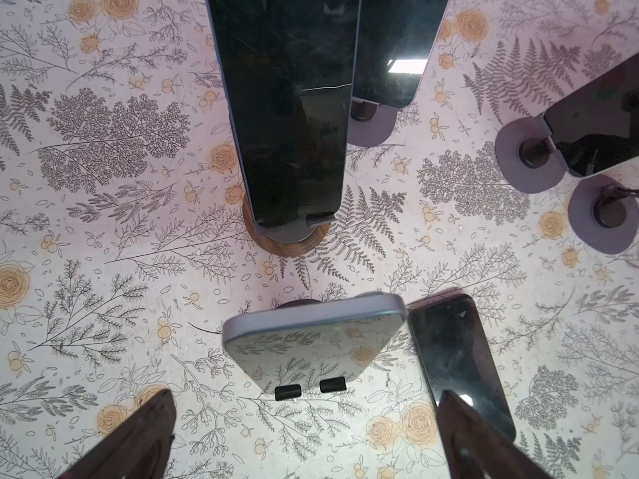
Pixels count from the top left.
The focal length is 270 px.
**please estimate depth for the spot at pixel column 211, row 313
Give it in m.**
0.264 m

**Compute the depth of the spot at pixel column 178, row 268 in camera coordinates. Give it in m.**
0.267 m

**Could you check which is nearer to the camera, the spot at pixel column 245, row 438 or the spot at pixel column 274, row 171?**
the spot at pixel column 274, row 171

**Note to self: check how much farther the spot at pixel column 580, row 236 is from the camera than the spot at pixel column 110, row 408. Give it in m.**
0.075 m

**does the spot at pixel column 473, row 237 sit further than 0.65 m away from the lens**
nope

